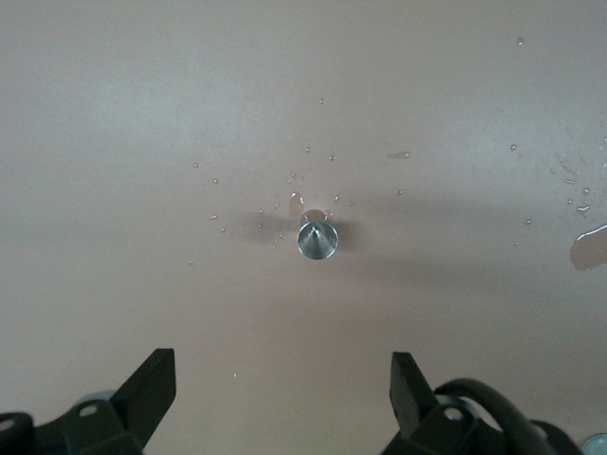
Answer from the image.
<question>The silver cup at pixel column 317, row 239 is the target. How far do I shift sideways and vertically to align, in millimetres? A rough figure will do.</question>
<answer>23 millimeters right / 29 millimeters up</answer>
<question>How far forward of the tool tip is the silver cup at pixel column 317, row 239, along the tool axis, in millimetres? A rough figure will do.</question>
<answer>277 millimeters</answer>
